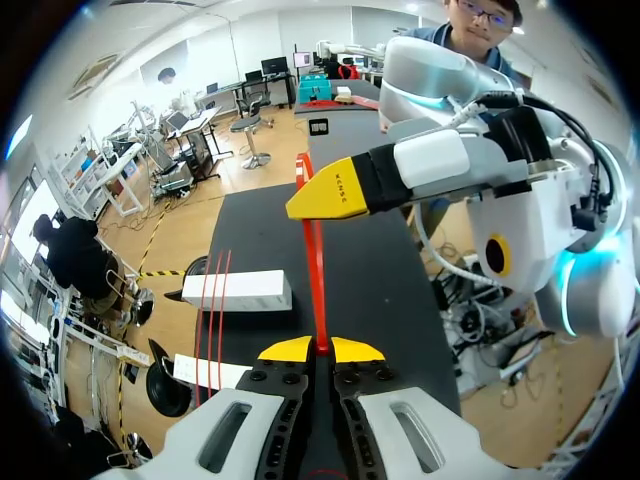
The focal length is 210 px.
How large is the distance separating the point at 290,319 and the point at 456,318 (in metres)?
1.077

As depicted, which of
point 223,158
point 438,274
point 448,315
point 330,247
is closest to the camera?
point 330,247

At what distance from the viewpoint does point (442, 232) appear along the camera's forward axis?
65.57 inches

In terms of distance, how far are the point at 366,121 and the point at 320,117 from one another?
0.376m

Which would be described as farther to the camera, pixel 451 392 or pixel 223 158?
pixel 223 158

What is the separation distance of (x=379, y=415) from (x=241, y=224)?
30.02 inches

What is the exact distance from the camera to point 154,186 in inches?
85.27

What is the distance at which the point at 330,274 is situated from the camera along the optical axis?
1.947ft

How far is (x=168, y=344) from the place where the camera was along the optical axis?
3.825ft

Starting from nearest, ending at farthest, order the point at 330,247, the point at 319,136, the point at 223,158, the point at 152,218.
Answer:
the point at 330,247
the point at 319,136
the point at 152,218
the point at 223,158

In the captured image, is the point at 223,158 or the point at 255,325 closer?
the point at 255,325

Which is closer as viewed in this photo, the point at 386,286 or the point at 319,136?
the point at 386,286

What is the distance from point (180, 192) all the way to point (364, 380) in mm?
2864

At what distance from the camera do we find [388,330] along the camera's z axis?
489mm

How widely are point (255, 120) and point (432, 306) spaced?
232.8 cm

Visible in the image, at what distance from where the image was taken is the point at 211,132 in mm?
2306

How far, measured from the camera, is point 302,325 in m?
0.510

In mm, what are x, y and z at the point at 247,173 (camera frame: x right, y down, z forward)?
(-919, -877, 2299)

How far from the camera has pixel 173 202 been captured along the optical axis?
2128 mm

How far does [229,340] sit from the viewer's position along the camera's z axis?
484 mm

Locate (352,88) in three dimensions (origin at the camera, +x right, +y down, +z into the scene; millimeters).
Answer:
(315, -1803, 1898)

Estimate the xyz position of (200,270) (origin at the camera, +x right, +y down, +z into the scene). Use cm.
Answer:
(-67.7, 12.8, 101.1)

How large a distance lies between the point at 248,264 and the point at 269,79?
4.000 meters
